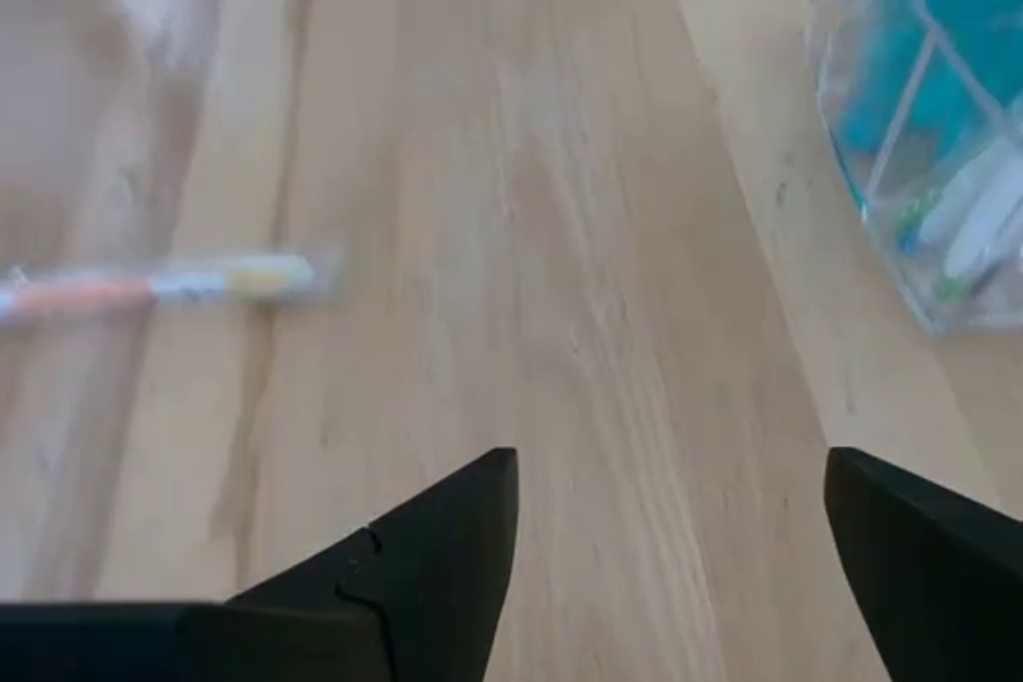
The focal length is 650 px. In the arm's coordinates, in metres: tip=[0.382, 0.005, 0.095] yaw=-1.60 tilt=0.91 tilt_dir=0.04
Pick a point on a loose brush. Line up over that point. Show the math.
Loose brush: at (148, 286)
Where the gripper would land: (672, 591)
Error right in the image: about -0.198 m
Error up in the image: about 0.115 m
Image right, in the arm's axes = (cos(yaw), sin(yaw)) = (cos(-1.60), sin(-1.60)) = (-0.029, -1.000)
Image up, in the arm's axes = (-sin(yaw), cos(yaw)) = (1.000, -0.029)
Move = error right * image right + error up * image up = -0.198 * (-0.029, -1.000) + 0.115 * (1.000, -0.029) = (0.121, 0.195) m
Goal = tip + move = (0.382, 0.005) + (0.121, 0.195) = (0.503, 0.200) m
Distance to move = sqrt(0.121^2 + 0.195^2) = 0.229 m
Lined up before moving (within 0.02 m)? 0.229 >= 0.02, so no
